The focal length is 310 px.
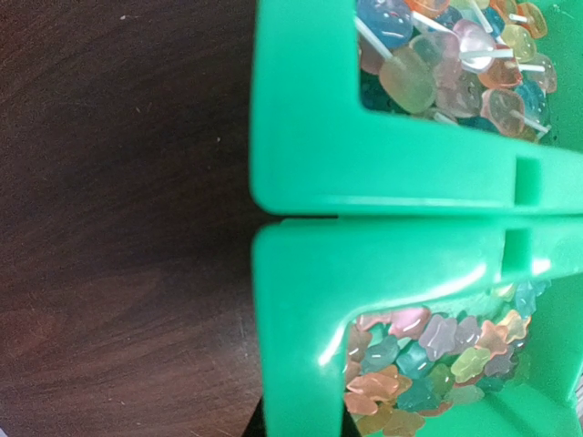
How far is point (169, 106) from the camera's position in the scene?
133 millimetres

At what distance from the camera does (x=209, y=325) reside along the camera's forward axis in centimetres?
15.6

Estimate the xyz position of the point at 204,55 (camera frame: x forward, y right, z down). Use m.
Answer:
(0.130, -0.047, -0.085)

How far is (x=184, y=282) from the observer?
150 mm

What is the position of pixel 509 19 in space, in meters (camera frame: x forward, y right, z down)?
(0.102, 0.103, -0.102)

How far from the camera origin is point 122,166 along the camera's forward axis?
0.441 ft

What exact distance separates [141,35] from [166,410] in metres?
0.222

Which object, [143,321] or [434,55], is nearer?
[434,55]

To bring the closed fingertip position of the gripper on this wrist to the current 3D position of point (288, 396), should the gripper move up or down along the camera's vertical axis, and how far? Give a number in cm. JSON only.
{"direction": "up", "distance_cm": 1.9}

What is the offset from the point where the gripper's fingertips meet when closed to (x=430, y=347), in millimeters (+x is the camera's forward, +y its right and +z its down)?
(27, 57, 0)

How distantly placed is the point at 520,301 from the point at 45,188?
0.261m

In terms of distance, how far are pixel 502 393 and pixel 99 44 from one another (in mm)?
289

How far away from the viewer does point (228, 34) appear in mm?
130

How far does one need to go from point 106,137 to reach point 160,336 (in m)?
0.111

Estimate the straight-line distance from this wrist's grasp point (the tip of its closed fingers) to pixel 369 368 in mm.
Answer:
36

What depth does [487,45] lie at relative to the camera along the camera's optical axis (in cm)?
10.0

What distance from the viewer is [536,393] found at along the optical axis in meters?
0.119

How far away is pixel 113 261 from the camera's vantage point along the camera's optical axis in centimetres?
14.2

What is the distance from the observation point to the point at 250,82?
5.37 inches

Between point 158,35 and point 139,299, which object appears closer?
point 158,35

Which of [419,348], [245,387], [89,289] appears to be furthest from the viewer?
[245,387]

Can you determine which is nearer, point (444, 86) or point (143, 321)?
point (444, 86)

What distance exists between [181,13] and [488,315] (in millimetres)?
216

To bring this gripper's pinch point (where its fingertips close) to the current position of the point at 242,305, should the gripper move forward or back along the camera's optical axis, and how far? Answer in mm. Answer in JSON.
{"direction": "forward", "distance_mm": 63}

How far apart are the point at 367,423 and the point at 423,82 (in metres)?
0.139

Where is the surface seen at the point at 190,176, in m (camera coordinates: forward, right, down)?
(0.141, -0.052, -0.025)

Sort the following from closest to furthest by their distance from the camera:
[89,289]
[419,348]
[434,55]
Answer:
[434,55], [419,348], [89,289]
